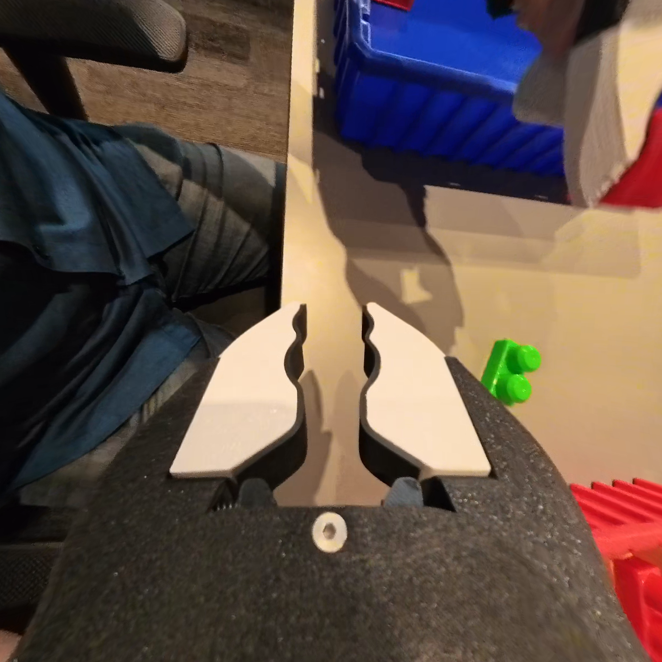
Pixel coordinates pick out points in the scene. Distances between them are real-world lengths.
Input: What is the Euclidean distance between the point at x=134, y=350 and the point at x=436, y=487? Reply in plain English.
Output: Measured in 3D, the distance from the point at x=134, y=350 to the point at x=436, y=487 is 15.6 in.
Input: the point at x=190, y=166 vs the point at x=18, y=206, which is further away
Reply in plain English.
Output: Checking the point at x=190, y=166 against the point at x=18, y=206, the farther from the camera turns out to be the point at x=190, y=166.
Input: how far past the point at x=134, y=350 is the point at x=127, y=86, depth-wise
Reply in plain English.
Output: From the camera, the point at x=127, y=86 is more distant than the point at x=134, y=350 by 25.5 in.
